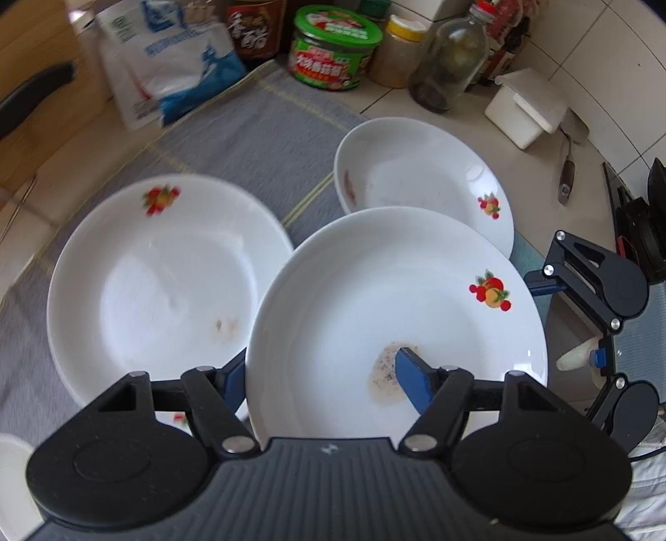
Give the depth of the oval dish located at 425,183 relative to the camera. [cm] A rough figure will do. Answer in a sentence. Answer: From where the picture was taken, the oval dish located at 425,183 is about 29 centimeters away.
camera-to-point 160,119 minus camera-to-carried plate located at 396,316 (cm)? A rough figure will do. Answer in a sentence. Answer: Measured from the camera, point 160,119 sits behind the carried plate located at 396,316 by 9 centimeters.
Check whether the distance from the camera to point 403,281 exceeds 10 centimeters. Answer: Yes.
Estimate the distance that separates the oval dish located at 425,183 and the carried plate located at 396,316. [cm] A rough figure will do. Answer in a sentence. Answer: The straight-line distance between the oval dish located at 425,183 and the carried plate located at 396,316 is 17 centimeters.
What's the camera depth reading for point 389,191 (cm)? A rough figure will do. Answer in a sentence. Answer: From the lens, point 389,191 is about 27 centimeters away.
